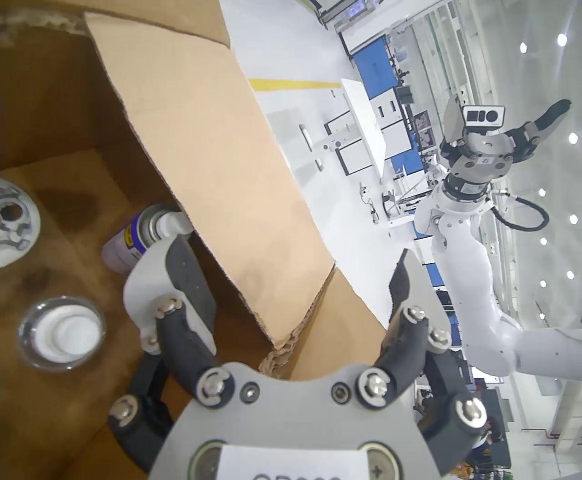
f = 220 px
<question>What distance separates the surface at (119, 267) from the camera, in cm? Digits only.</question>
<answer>19.1</answer>
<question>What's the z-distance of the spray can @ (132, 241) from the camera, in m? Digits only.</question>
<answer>0.156</answer>
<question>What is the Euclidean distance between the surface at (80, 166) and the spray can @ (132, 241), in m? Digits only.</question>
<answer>0.118</answer>
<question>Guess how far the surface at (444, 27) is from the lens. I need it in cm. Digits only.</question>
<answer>444.9</answer>
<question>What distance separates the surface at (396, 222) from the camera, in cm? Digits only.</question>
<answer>440.5</answer>
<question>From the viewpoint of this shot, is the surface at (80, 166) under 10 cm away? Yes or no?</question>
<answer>no</answer>
